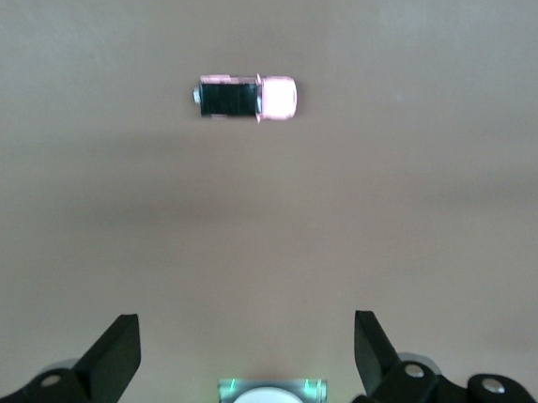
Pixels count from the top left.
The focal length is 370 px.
<question>Please report the left/right offset of the car from the gripper. Use millimeters.</question>
<answer>53 left</answer>
<question>Is the car beyond where the jaws end up after a 600 mm advance along their pointing direction? Reply YES or NO.</question>
<answer>NO</answer>
<question>Vertically, in the tool's frame, how far is it from the tool tip's line to the car? Use millimeters.</question>
<answer>145 up</answer>
